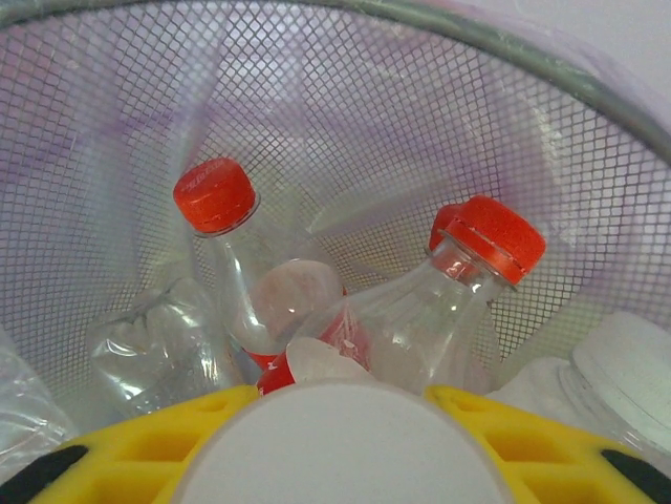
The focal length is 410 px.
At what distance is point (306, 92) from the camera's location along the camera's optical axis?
16.4 centimetres

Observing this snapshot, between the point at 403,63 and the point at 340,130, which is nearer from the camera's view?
the point at 403,63

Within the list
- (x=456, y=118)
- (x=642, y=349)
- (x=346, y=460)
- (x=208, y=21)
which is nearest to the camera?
(x=346, y=460)

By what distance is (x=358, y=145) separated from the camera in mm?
184

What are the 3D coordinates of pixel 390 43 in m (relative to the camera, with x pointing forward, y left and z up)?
(0.146, -0.020, 0.074)

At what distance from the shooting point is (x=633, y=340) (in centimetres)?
11.6

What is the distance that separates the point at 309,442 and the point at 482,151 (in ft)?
0.456

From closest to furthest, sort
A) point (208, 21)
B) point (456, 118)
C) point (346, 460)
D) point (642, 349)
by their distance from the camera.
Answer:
point (346, 460), point (642, 349), point (208, 21), point (456, 118)

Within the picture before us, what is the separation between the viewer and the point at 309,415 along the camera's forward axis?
6.8cm

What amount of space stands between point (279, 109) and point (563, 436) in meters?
0.149

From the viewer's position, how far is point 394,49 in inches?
5.79

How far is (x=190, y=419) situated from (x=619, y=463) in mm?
71

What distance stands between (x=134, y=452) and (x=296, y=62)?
0.135 metres

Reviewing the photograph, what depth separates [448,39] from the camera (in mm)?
142

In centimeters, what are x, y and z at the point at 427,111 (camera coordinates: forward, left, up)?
(16.2, -3.6, 5.5)

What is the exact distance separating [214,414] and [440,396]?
4.5 centimetres

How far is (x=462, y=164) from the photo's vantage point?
173 mm

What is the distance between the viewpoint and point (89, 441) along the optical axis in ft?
0.224

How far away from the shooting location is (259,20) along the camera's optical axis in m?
0.139

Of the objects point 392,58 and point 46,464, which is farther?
point 392,58

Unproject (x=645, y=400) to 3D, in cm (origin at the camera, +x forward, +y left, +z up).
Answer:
(10.9, -8.3, -4.0)

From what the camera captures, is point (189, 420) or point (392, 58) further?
point (392, 58)
